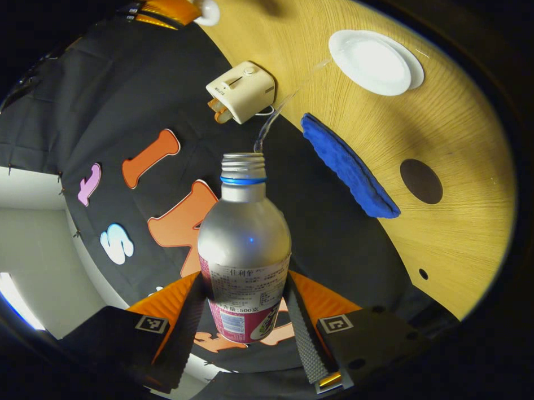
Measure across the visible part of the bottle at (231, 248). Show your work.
Actual span ≈ 5.5 cm
Endpoints: (198, 248), (290, 248)
Apparent span = 290 - 198 = 92 px
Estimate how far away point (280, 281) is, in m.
0.105
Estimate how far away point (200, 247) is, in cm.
10.6
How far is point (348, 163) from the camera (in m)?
0.323
